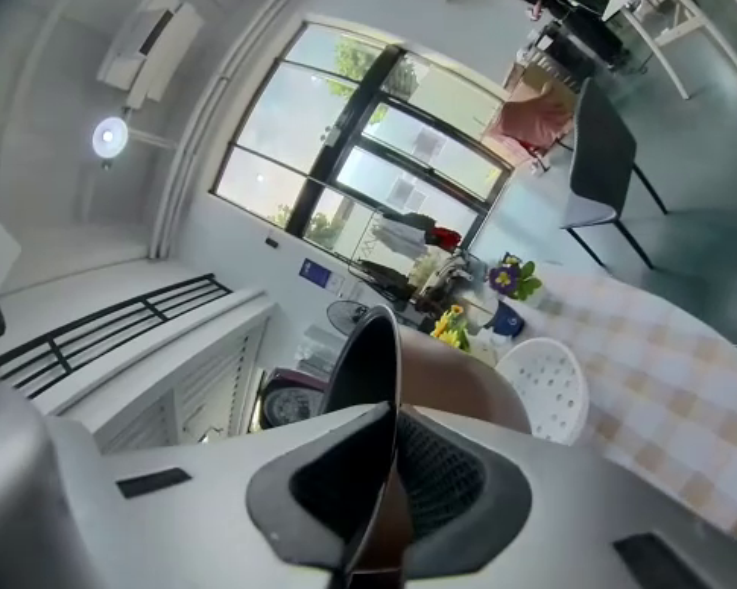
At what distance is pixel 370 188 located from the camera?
326.6 centimetres

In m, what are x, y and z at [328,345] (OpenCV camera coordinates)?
(-0.596, 0.757, 3.403)

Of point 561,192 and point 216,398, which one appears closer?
point 561,192

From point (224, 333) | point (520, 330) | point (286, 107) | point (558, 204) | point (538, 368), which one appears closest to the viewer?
point (538, 368)

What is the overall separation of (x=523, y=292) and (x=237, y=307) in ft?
10.923

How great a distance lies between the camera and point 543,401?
0.310m

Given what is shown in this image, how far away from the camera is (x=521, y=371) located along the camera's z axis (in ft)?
1.243

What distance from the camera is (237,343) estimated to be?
138.63 inches

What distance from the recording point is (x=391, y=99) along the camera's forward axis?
284.5 centimetres

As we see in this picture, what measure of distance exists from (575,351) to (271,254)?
372.4 cm

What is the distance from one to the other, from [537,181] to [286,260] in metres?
3.484

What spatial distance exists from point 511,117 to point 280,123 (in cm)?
334.8

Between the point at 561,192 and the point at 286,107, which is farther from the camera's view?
the point at 286,107

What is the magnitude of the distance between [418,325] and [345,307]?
1.172 meters

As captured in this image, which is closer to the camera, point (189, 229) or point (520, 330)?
point (520, 330)

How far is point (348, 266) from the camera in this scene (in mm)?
3361

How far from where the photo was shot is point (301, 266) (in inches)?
134.70

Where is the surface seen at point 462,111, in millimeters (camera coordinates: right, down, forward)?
(1332, -2770, 2733)

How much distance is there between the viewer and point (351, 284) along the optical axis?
3378 mm

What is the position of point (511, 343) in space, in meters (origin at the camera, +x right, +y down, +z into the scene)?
(0.325, 0.114, 0.460)

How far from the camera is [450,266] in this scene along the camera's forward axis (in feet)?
9.377

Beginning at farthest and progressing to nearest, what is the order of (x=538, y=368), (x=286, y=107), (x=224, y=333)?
(x=286, y=107) → (x=224, y=333) → (x=538, y=368)

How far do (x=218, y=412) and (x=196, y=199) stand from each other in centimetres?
371.0
